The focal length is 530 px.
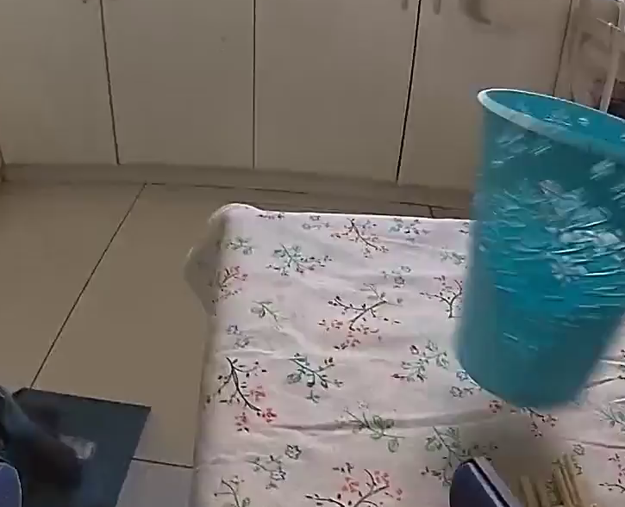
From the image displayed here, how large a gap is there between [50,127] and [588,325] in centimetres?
134.9

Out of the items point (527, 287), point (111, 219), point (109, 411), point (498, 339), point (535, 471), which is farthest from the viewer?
point (111, 219)

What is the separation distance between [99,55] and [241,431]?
1.143 meters

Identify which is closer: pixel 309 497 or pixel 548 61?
pixel 309 497

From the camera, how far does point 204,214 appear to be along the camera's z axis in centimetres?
137.7

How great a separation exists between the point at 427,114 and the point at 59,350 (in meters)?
0.991

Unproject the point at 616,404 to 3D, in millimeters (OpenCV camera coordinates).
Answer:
(282, 125, 411)

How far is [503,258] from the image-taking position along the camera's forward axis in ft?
0.912

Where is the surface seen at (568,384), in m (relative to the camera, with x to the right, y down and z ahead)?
(0.164, 0.076, 0.300)

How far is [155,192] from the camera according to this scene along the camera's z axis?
1351 millimetres

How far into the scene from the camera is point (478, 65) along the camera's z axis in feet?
3.839

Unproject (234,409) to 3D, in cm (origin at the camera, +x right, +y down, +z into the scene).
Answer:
(-5.1, 10.5, 34.6)

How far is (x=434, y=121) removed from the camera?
1.240 metres

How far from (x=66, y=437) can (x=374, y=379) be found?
2.104 ft

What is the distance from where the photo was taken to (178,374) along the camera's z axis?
1002 mm

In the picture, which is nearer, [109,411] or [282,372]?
[282,372]

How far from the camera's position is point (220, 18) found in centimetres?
114.0

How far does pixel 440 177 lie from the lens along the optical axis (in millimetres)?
1304

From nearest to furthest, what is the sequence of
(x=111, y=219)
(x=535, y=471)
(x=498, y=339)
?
1. (x=498, y=339)
2. (x=535, y=471)
3. (x=111, y=219)

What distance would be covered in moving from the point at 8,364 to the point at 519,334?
3.271 feet

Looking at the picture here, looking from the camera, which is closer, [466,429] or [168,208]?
[466,429]

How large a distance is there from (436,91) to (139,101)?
71.8cm

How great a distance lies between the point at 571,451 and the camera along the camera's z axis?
0.355 metres
